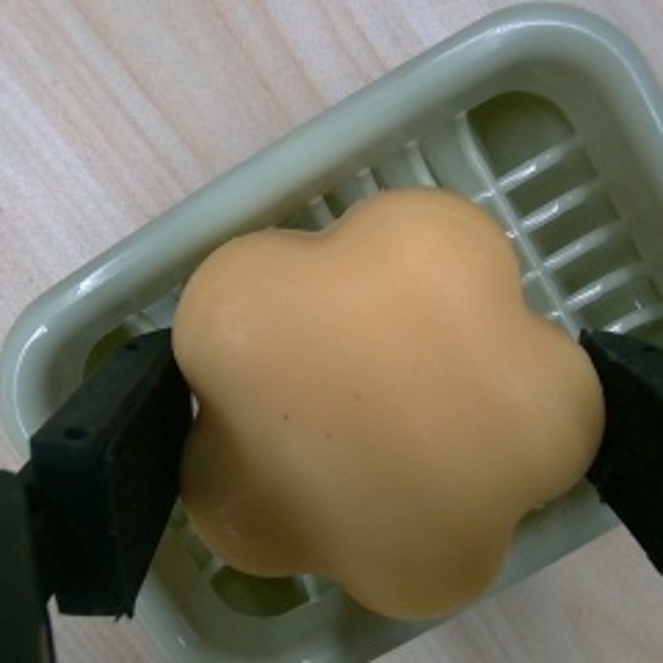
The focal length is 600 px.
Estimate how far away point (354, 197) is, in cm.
11.2
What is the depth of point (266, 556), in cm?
8.3
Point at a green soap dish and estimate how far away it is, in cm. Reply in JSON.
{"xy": [520, 117], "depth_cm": 11.2}
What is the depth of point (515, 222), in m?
0.12
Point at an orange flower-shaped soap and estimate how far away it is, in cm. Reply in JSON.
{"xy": [399, 424], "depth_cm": 7.5}
